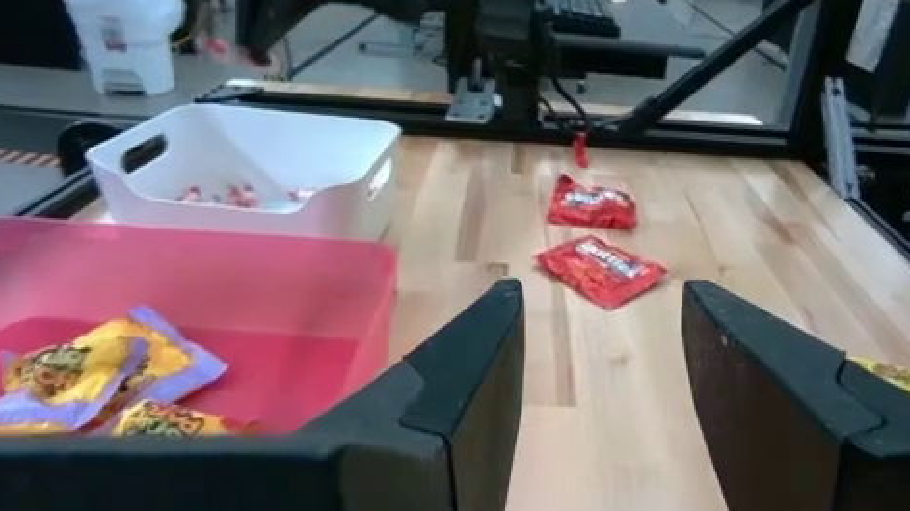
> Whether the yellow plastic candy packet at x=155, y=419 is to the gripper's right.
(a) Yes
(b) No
(b)
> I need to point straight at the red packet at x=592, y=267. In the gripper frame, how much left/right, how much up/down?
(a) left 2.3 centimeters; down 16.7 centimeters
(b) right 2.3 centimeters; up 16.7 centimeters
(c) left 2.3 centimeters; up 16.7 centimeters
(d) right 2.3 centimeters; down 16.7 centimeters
(d)
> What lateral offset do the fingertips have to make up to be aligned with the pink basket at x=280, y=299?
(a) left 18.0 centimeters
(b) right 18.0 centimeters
(a)
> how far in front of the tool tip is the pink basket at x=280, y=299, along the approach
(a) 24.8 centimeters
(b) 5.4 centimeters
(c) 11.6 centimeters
(a)
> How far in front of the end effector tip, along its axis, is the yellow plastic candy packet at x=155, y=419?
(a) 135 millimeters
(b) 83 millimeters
(a)
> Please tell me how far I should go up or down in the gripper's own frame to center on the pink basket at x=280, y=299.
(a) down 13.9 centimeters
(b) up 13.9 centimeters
(a)
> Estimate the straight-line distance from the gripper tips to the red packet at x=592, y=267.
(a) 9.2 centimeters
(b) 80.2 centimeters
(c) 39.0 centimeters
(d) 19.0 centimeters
(c)
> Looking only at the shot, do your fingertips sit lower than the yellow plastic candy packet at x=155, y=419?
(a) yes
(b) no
(b)
